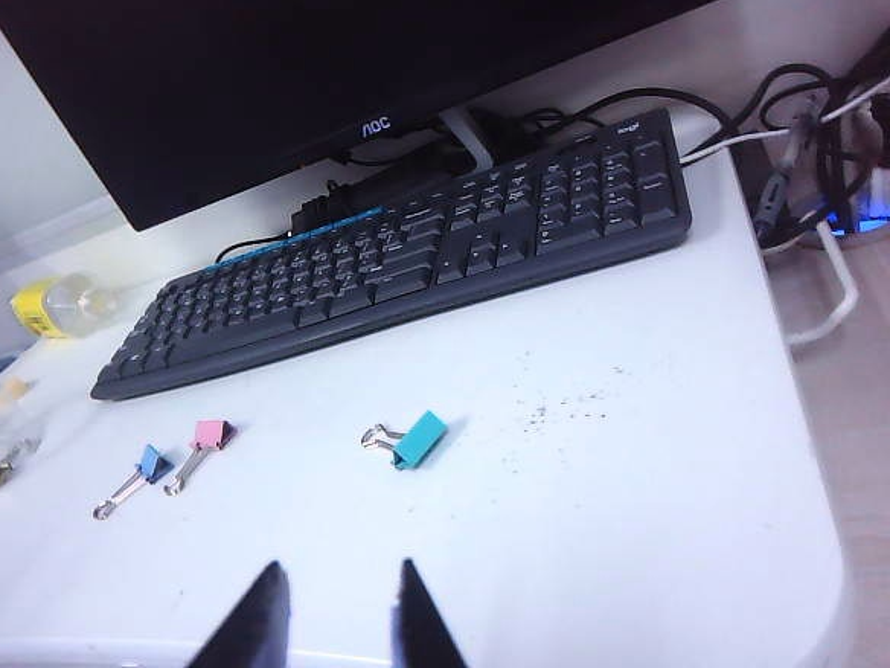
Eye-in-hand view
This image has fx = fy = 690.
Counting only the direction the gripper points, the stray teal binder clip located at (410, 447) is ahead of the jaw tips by sixteen centimetres.
